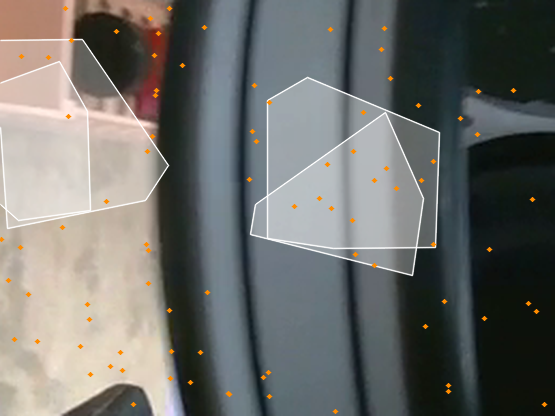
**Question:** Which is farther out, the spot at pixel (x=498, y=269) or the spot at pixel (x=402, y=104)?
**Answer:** The spot at pixel (x=498, y=269)

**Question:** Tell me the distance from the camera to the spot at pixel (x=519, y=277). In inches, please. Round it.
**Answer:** About 7 inches

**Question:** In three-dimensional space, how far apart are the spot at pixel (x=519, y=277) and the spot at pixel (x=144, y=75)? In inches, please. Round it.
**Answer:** About 14 inches

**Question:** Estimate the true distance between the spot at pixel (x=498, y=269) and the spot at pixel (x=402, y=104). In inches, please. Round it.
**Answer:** About 4 inches

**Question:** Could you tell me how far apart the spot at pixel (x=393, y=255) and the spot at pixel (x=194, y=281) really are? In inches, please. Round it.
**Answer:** About 1 inch

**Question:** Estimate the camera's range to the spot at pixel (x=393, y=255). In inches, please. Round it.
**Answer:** About 4 inches

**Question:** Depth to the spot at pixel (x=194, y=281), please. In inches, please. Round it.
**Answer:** About 4 inches

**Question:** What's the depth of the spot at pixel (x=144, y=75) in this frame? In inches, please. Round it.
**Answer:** About 20 inches

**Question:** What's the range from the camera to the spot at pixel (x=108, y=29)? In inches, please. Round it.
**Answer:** About 19 inches

